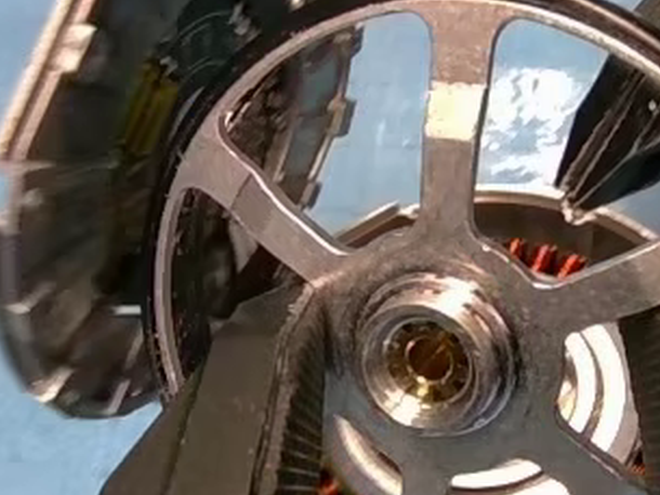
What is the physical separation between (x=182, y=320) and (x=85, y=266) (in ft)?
0.06

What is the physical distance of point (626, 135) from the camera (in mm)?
162

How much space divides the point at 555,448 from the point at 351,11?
0.186ft

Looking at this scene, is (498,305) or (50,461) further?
(50,461)

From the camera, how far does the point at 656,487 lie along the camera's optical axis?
8.6 centimetres

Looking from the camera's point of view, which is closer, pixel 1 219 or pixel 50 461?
pixel 1 219

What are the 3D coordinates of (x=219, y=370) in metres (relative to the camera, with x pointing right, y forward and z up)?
(-0.010, 0.080, -0.011)

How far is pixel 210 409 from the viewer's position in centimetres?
7.5

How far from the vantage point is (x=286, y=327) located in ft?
0.28

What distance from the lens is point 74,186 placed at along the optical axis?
99mm

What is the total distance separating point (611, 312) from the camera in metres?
0.09

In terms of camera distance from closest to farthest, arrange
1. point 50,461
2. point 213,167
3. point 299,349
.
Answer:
point 299,349 → point 213,167 → point 50,461

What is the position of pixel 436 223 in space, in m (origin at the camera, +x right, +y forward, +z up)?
(0.012, 0.096, 0.003)

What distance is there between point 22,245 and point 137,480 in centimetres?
3.5

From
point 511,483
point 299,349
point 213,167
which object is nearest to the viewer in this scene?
point 299,349

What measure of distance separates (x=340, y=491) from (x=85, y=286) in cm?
6.9

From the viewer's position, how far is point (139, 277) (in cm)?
11.4

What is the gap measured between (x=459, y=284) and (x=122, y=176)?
4.3 cm

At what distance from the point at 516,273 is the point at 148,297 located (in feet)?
0.16

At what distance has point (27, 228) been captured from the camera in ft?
0.31

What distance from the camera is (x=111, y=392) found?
0.11 m

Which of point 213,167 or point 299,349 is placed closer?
point 299,349

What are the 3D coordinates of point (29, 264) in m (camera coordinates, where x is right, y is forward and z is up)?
(-0.033, 0.096, -0.002)
